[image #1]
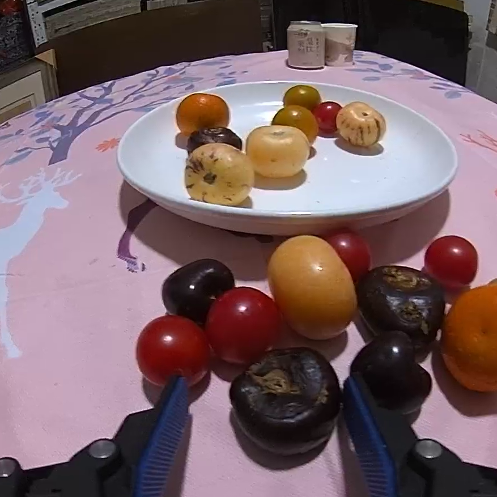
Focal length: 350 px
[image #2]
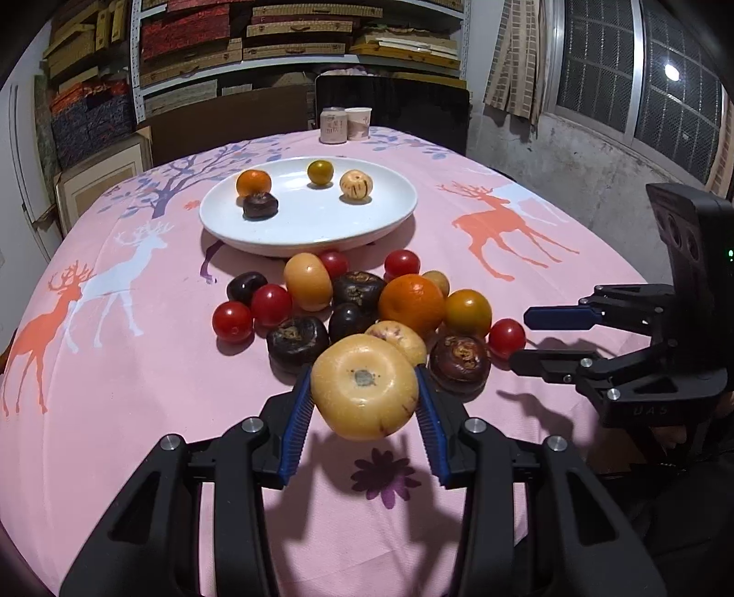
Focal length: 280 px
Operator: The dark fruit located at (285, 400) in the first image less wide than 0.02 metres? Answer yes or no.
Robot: no
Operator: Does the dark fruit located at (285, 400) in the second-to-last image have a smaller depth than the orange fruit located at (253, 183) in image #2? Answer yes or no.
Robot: yes
